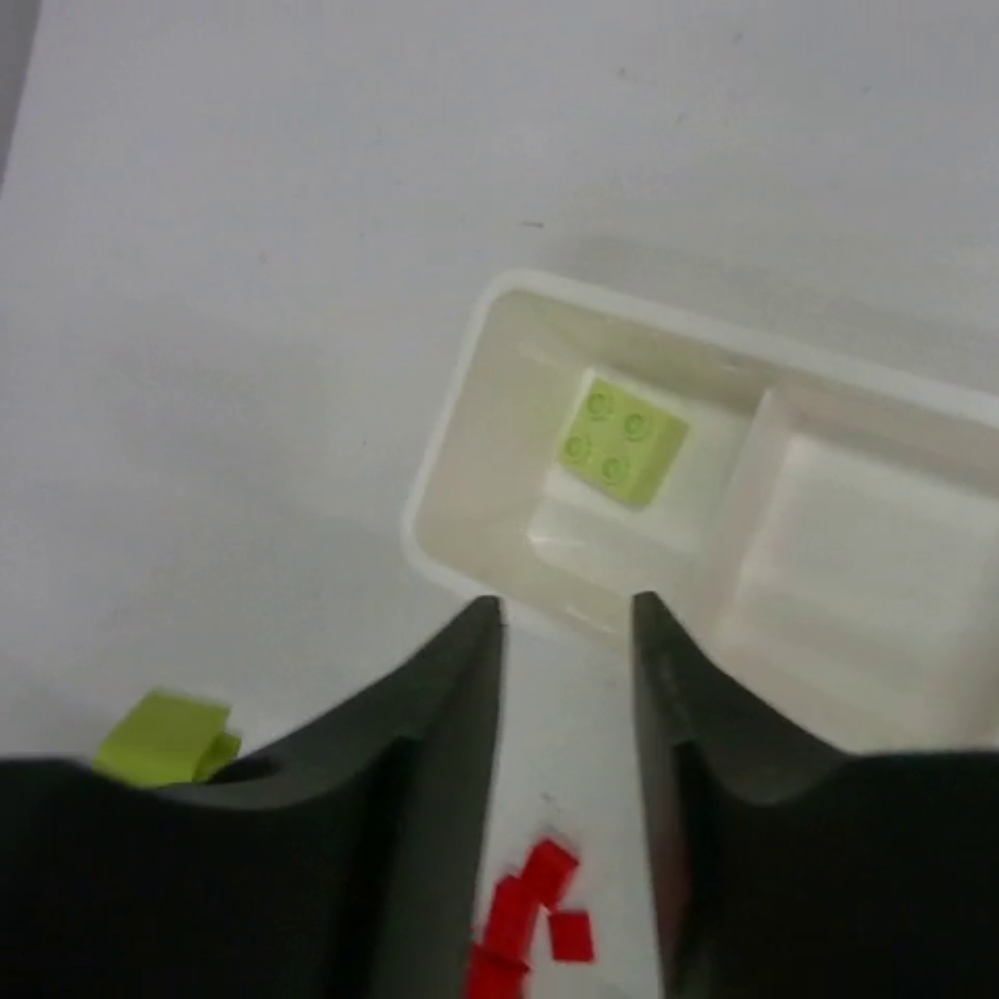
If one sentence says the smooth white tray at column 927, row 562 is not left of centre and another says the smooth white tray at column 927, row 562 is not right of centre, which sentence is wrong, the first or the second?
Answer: the second
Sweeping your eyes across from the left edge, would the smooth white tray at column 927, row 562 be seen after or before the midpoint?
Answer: after
